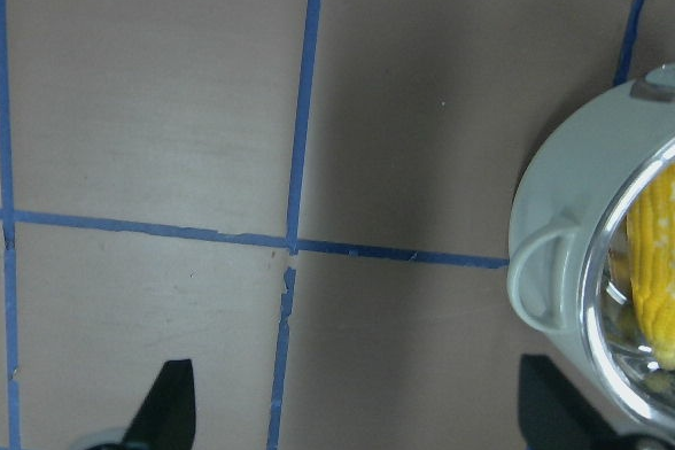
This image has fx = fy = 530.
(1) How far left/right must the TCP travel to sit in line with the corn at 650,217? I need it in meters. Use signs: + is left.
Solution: -0.213
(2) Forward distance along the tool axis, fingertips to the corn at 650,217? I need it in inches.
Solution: 7.8
